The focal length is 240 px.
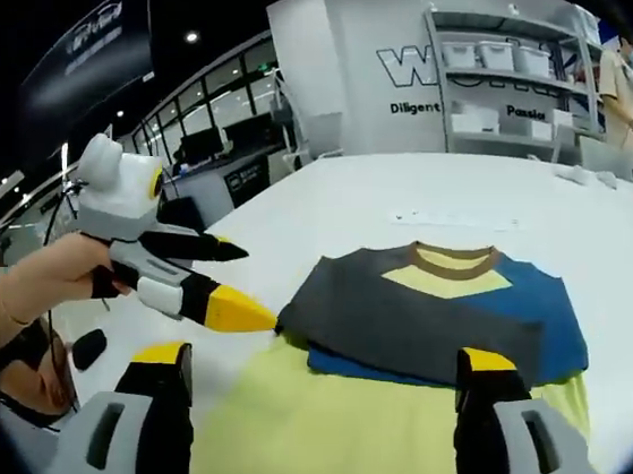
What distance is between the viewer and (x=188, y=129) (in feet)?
12.934

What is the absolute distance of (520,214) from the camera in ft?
1.125

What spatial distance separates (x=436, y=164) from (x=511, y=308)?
0.630 meters

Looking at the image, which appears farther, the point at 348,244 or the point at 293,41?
the point at 293,41

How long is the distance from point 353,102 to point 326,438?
2.638 m

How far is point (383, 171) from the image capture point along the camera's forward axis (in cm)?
72.0

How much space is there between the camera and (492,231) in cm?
32.5

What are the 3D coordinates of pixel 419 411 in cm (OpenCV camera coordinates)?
(8.2, 14.0, 14.1)

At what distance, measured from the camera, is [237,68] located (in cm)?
299.4

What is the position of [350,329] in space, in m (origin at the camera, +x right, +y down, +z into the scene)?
(0.035, 0.095, 0.231)

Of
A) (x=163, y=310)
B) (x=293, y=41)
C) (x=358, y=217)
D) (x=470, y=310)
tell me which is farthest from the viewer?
(x=293, y=41)

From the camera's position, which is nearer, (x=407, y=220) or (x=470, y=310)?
(x=470, y=310)

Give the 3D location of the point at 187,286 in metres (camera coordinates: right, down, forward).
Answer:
(-0.083, 0.032, 0.136)

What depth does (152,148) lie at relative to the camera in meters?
4.627

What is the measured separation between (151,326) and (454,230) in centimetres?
52.4

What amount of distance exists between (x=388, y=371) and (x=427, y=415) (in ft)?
0.185

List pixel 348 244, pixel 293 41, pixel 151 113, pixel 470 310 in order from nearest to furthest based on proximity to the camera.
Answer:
pixel 470 310, pixel 348 244, pixel 293 41, pixel 151 113

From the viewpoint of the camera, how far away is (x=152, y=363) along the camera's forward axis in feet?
0.232

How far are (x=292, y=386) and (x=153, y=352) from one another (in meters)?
0.150

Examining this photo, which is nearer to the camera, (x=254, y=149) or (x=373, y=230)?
(x=373, y=230)

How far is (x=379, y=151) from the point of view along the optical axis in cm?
246.0

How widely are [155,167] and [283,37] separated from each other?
2.767m

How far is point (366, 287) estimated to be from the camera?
28.4 cm
